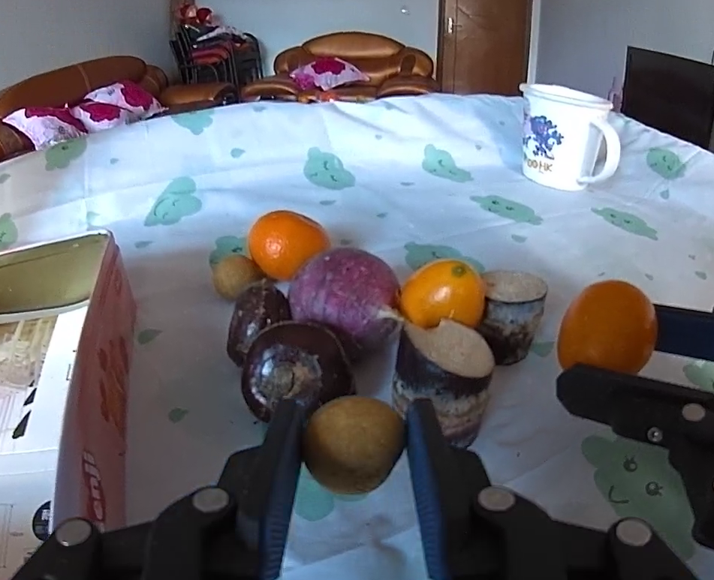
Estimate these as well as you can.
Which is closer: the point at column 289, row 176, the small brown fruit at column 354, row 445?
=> small brown fruit at column 354, row 445
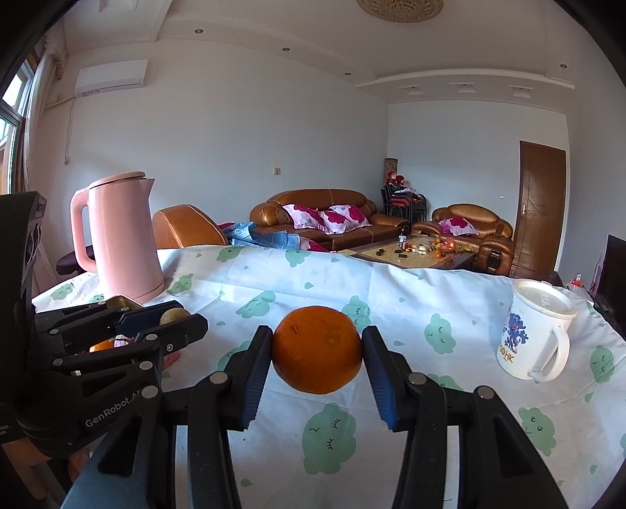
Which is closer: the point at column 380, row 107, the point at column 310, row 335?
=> point at column 310, row 335
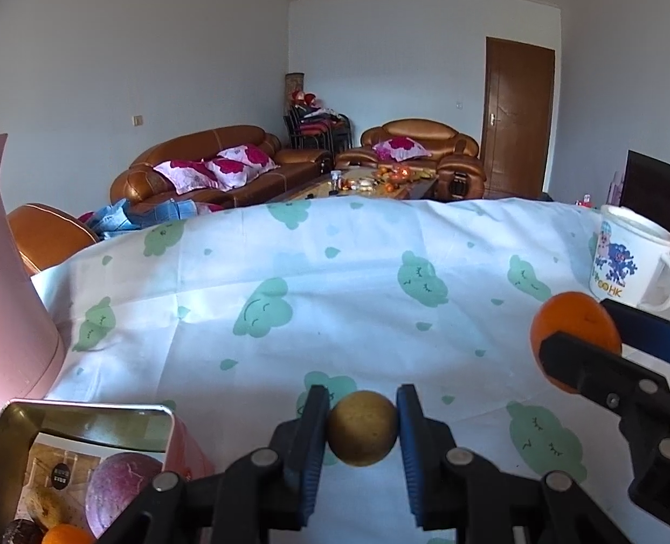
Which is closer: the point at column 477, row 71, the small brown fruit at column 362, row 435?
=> small brown fruit at column 362, row 435
